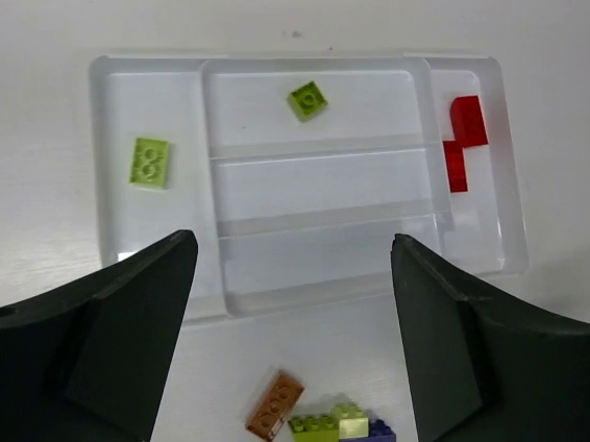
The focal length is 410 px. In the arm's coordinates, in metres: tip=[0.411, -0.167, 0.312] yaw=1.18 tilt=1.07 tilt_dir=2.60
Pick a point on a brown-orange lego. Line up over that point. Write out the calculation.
Brown-orange lego: at (274, 408)
Spot straight below the gripper: (228, 256)
Offset right in the image ≈ 0.053 m
Offset up in the image ≈ -0.155 m
Image right, in the arm's axes = (cos(yaw), sin(yaw)) = (cos(1.18), sin(1.18)) = (0.381, 0.925)
Image up, in the arm's axes = (-sin(yaw), cos(yaw)) = (-0.925, 0.381)
Move = offset right · image right + offset up · image up = 0.053 · (0.381, 0.925) + (-0.155) · (-0.925, 0.381) = (0.164, -0.010) m
New position = tip + move = (0.411, -0.167) + (0.164, -0.010) = (0.575, -0.177) m
Length of the move = √(0.164² + (-0.010)²) = 0.164 m
Lined up before the move (within 0.02 m)? 0.164 ≥ 0.02, so no
